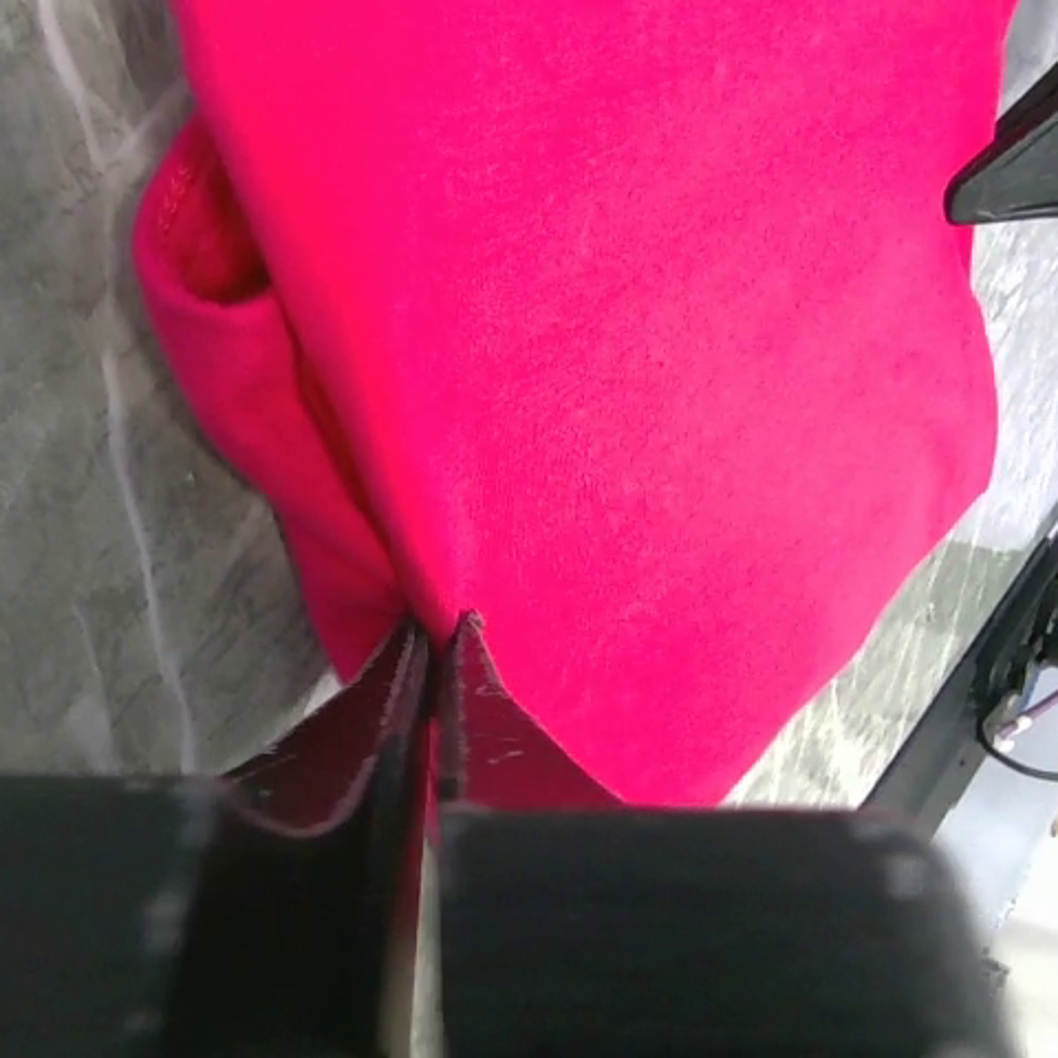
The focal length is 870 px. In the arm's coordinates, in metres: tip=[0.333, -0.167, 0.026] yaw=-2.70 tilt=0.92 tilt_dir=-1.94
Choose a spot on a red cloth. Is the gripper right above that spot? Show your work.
Red cloth: at (569, 307)
Spot straight below the gripper: (408, 622)
Error right in the picture ~ 0.039 m
Error up in the picture ~ 0.054 m
Picture right, in the arm's axes = (cos(yaw), sin(yaw)) = (cos(-2.70), sin(-2.70)) = (-0.904, -0.427)
Picture up, in the arm's axes = (-sin(yaw), cos(yaw)) = (0.427, -0.904)
Move = error right * picture right + error up * picture up = 0.039 * (-0.904, -0.427) + 0.054 * (0.427, -0.904) = (-0.012, -0.065) m
Target = tip + move = (0.333, -0.167) + (-0.012, -0.065) = (0.321, -0.232) m
Distance to move = sqrt((-0.012)**2 + (-0.065)**2) = 0.066 m
Lined up (within 0.02 m)? 0.066 >= 0.02, so no
